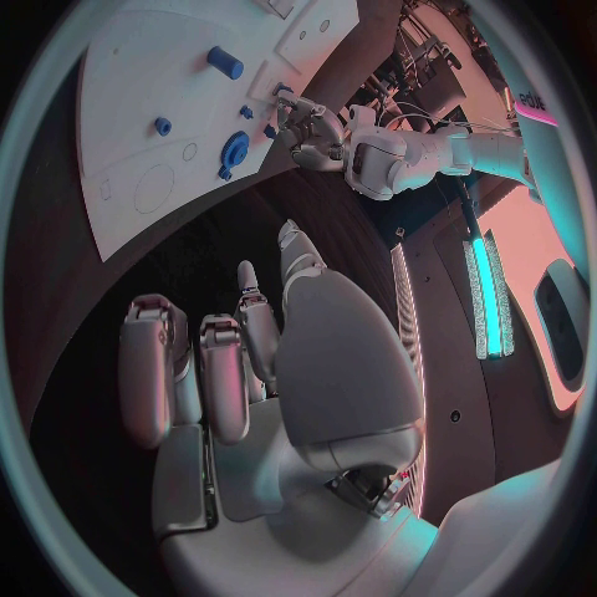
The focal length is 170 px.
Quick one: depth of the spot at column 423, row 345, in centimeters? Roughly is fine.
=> 134 centimeters
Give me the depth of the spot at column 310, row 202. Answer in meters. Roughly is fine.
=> 1.36 meters
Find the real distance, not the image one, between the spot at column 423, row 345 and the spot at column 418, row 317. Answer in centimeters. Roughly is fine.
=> 32 centimeters
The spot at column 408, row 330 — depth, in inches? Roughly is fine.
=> 62 inches
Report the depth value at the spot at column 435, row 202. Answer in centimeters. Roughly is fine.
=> 221 centimeters
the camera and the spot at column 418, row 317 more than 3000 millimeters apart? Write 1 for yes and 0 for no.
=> 0
